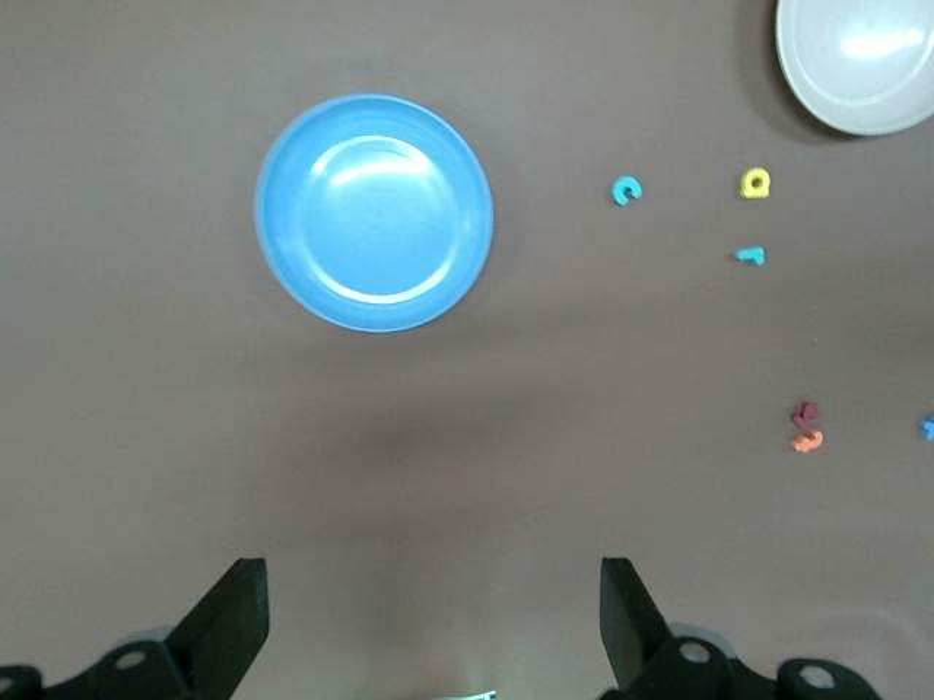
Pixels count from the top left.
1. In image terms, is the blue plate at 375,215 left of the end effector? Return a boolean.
true
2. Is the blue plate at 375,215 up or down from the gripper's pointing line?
It's up.
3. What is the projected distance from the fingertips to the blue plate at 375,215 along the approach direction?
34.8 cm from the fingertips.
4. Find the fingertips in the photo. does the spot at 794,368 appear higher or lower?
The spot at 794,368 is higher in the photo.
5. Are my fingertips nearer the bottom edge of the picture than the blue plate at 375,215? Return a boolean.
True.
